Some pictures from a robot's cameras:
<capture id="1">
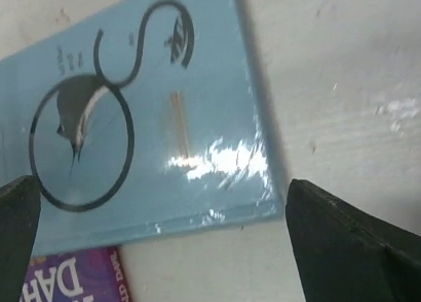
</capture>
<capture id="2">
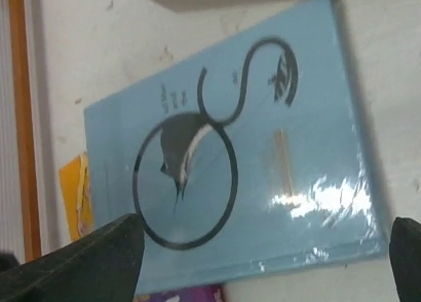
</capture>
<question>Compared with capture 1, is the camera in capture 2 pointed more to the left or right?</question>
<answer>left</answer>
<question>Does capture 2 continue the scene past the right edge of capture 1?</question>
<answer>no</answer>
